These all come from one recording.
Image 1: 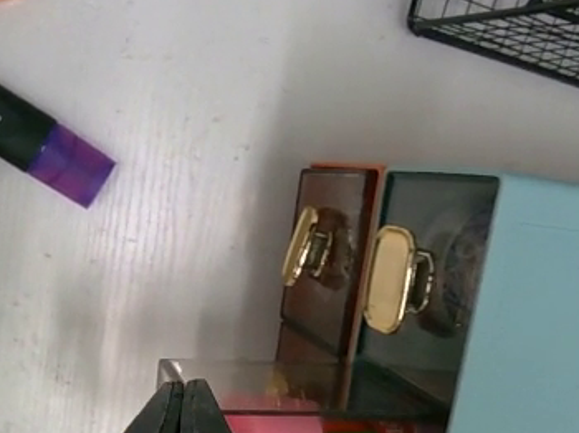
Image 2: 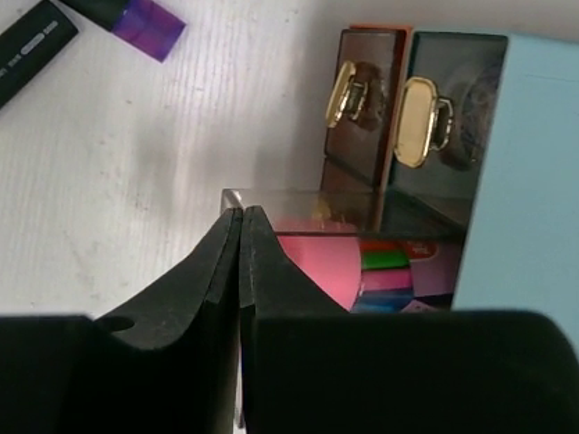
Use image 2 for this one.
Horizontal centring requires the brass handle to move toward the left.
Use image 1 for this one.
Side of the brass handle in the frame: right.
